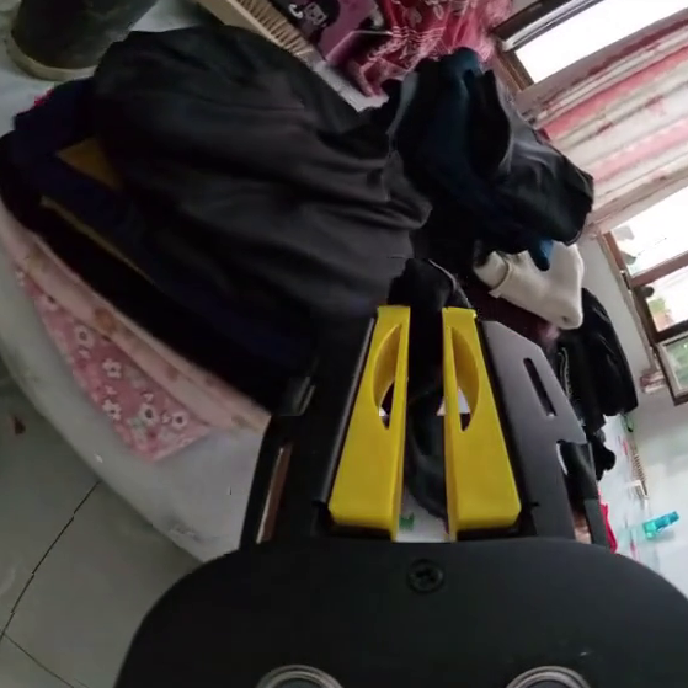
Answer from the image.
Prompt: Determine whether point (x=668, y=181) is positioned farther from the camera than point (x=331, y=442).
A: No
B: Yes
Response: B

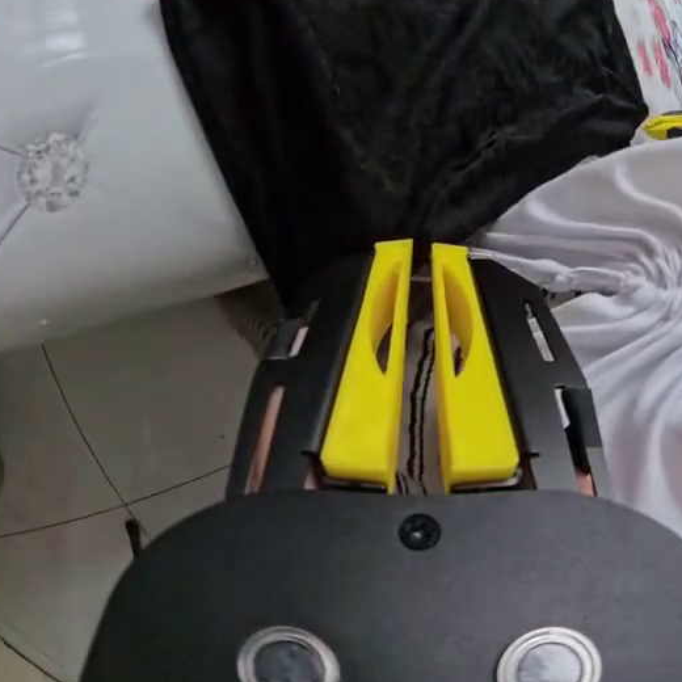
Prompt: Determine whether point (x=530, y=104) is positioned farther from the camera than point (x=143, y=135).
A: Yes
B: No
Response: A

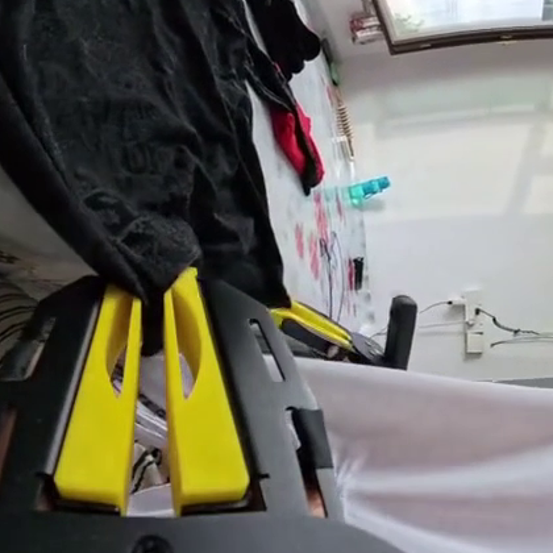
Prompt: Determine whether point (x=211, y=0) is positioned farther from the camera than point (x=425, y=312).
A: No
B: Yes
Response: A

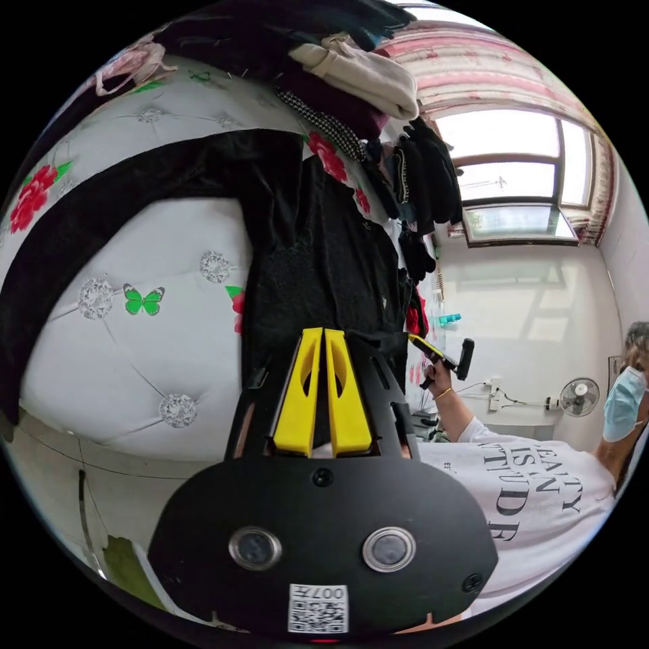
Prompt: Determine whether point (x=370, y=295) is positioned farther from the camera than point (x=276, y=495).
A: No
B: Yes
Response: B

